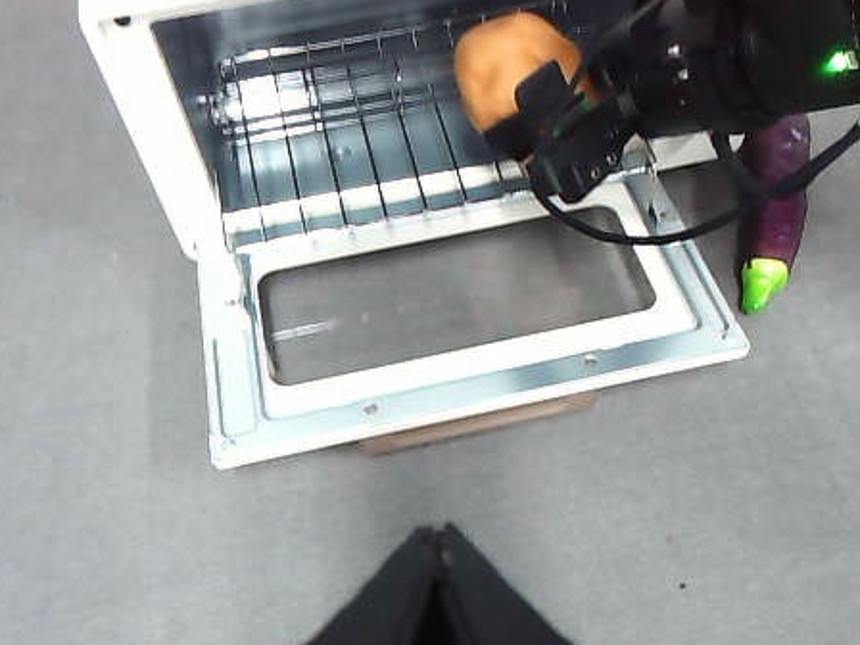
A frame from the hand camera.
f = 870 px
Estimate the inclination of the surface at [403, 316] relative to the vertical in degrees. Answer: About 90 degrees.
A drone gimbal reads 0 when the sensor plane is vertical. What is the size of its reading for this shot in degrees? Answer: About 54 degrees.
